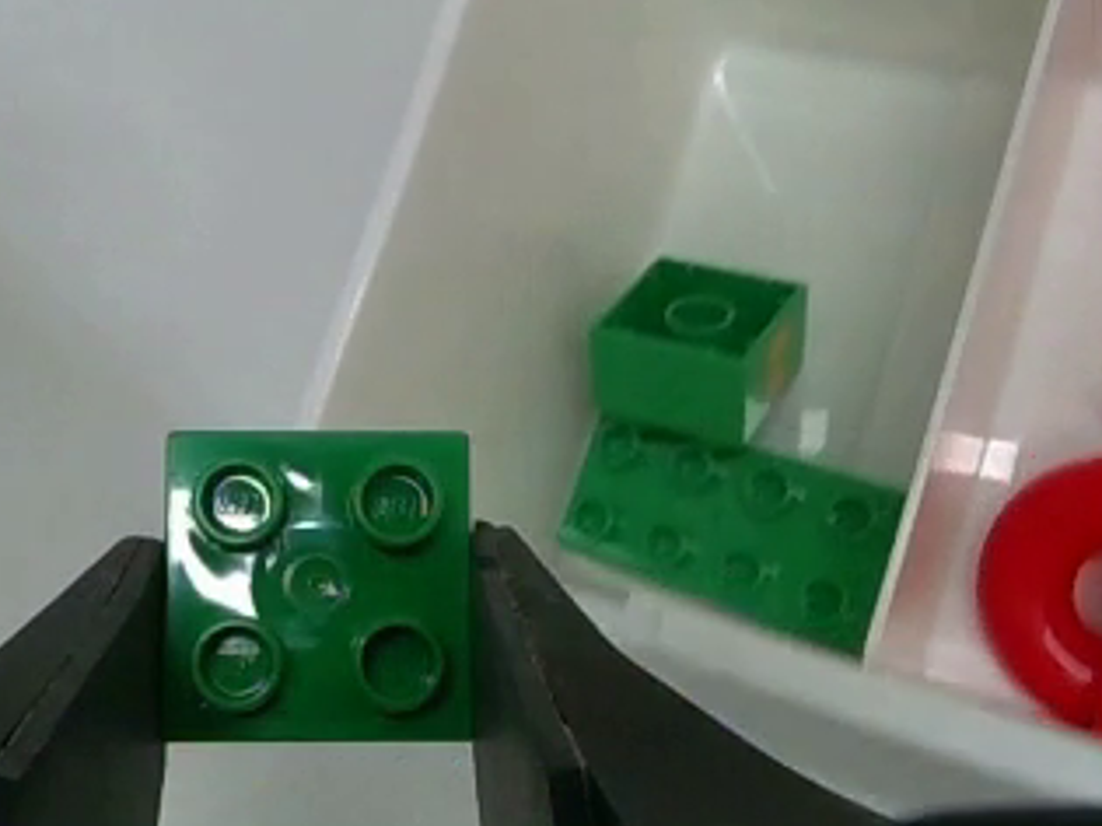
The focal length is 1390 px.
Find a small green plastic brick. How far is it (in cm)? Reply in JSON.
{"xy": [320, 547], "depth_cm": 13.9}
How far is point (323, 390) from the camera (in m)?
0.221
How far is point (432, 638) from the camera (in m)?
0.136
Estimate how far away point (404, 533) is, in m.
0.138
